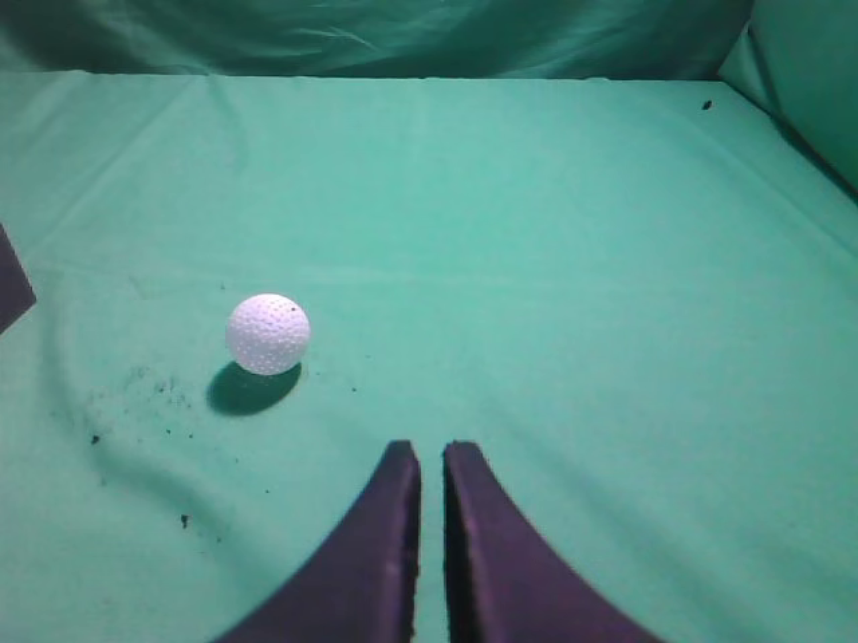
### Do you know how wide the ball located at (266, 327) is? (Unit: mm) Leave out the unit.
39

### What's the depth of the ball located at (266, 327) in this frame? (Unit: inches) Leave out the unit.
12.4

